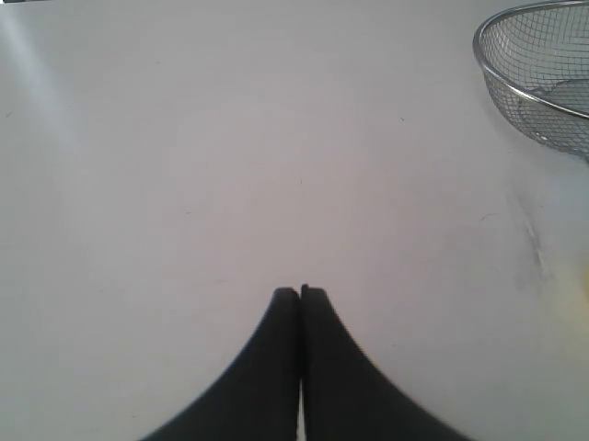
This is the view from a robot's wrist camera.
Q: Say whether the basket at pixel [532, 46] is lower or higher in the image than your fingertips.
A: higher
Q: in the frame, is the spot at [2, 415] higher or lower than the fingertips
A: lower
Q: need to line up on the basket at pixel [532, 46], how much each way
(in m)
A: right by 0.219 / up by 0.057
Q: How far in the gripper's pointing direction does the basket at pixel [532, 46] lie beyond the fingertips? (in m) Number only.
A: 0.344
